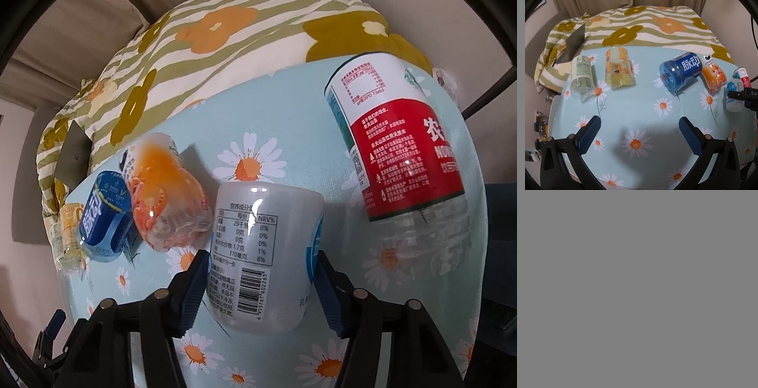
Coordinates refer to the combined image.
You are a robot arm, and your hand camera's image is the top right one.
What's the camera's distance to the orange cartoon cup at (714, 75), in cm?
15.9 centimetres.

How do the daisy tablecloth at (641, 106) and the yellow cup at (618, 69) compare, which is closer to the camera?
The yellow cup.

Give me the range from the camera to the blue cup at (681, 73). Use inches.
6.1 inches.

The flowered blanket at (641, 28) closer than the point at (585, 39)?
Yes.

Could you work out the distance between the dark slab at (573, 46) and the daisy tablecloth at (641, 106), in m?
0.714 metres.

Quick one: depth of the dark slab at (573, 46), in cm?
49.4 centimetres.

